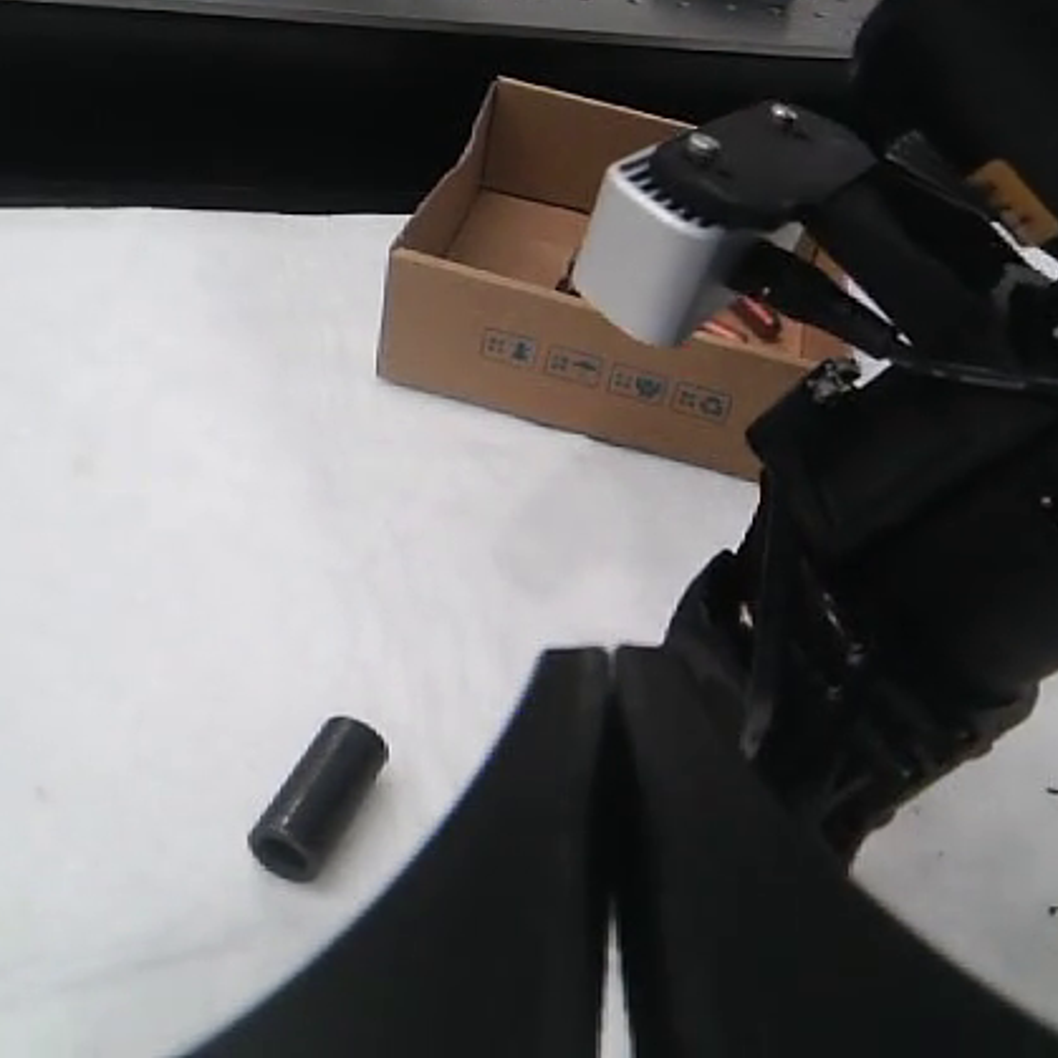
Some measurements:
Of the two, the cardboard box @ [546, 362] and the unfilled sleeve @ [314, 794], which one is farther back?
cardboard box
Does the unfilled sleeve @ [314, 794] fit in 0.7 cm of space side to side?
No.
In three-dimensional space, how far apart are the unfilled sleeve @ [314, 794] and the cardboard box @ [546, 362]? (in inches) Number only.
6.5
